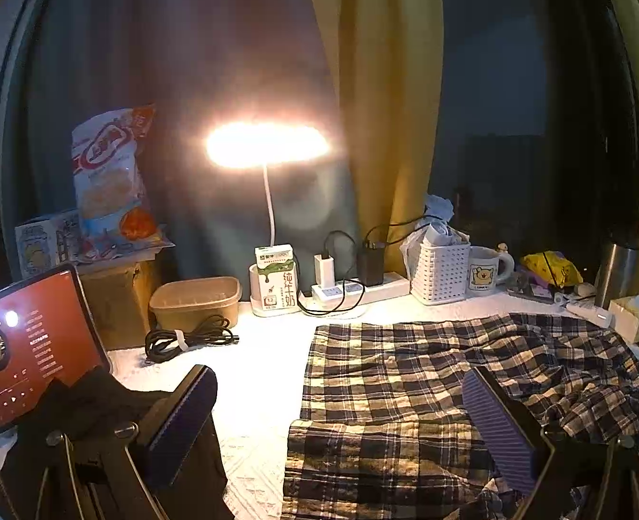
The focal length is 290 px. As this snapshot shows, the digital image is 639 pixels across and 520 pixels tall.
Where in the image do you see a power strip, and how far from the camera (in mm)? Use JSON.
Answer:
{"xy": [356, 289], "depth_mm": 544}

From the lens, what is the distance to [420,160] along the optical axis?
1.621ft

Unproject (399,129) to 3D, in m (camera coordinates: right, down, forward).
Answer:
(0.136, -0.232, 0.471)

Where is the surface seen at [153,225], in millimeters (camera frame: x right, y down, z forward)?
(-298, -67, 468)

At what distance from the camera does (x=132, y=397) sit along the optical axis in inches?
10.78

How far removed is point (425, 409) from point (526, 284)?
41.6cm

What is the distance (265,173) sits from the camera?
0.458 metres

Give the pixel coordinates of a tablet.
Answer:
(23,346)

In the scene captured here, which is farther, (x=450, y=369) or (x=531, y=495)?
(x=450, y=369)

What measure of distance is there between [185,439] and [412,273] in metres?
0.527

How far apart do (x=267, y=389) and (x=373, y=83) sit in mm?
509

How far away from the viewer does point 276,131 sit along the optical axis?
385 millimetres

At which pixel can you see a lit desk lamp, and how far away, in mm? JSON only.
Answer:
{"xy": [266, 145], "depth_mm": 393}

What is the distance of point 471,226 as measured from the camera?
667 millimetres

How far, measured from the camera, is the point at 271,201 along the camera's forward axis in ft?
1.644

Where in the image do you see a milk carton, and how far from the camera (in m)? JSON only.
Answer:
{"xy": [275, 280], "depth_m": 0.500}

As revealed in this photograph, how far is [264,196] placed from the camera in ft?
1.623

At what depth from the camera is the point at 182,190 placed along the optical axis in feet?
1.586

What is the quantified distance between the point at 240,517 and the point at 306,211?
1.487 ft

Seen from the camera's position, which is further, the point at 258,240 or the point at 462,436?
the point at 258,240

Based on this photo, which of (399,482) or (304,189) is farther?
(304,189)
